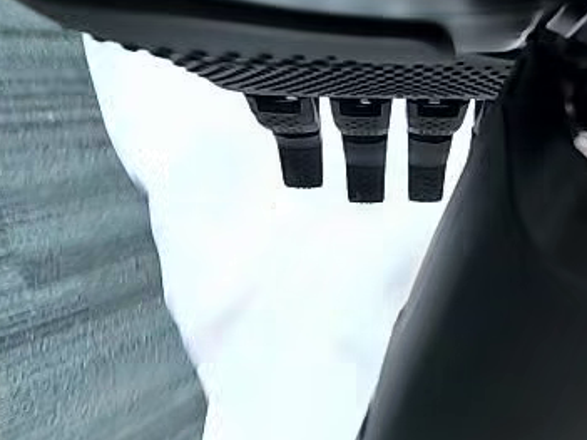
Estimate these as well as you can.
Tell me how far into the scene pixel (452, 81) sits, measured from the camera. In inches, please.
Approximately 3.1 in.
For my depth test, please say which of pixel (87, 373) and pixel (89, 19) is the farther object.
Pixel (87, 373).
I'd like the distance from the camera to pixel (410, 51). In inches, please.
Approximately 2.3 in.
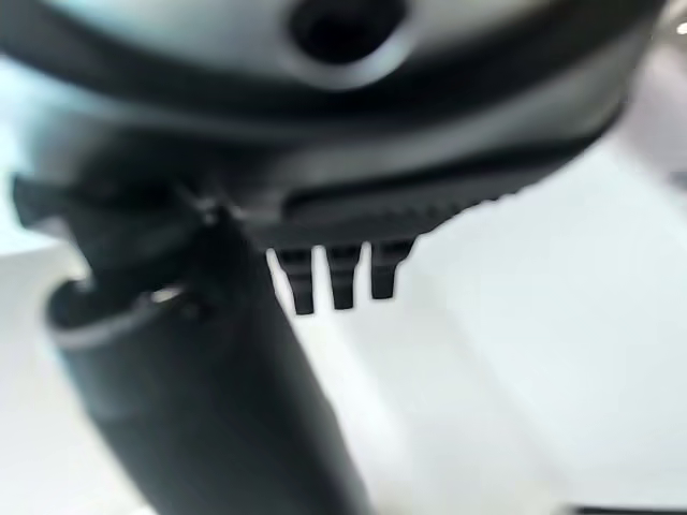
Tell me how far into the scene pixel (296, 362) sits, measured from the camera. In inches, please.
Approximately 4.2 in.
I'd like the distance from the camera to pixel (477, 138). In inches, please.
Approximately 2.6 in.
